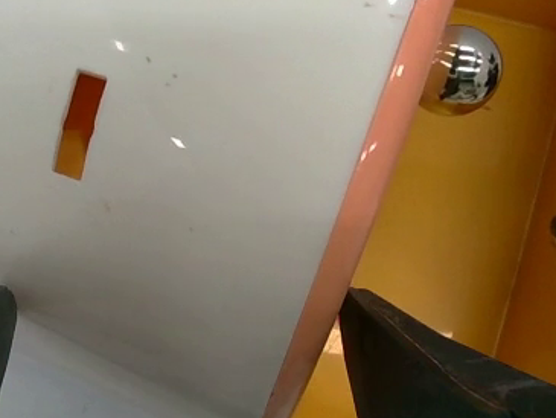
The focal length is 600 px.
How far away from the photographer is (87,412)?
1.081ft

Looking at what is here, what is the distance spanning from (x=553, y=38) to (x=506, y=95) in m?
0.033

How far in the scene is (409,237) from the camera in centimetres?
26.1

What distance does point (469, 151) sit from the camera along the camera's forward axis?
0.268 metres

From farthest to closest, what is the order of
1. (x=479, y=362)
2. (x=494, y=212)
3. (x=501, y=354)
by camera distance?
1. (x=494, y=212)
2. (x=501, y=354)
3. (x=479, y=362)

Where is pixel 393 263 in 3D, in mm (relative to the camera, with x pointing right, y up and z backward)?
(48, -23, -258)

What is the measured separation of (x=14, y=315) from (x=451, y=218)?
18.4cm

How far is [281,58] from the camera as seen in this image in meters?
0.114

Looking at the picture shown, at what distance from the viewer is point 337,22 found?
0.370ft

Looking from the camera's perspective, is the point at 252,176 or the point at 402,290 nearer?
the point at 252,176

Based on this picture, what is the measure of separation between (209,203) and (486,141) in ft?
0.600

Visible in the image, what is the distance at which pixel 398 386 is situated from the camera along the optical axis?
11.0 cm

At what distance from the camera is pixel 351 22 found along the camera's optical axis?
0.371 feet

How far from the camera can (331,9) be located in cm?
11.3

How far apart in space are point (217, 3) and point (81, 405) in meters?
0.284

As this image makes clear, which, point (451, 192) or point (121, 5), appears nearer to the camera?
point (121, 5)

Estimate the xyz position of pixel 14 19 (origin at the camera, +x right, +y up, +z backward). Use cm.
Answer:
(-5.6, 4.1, -12.3)
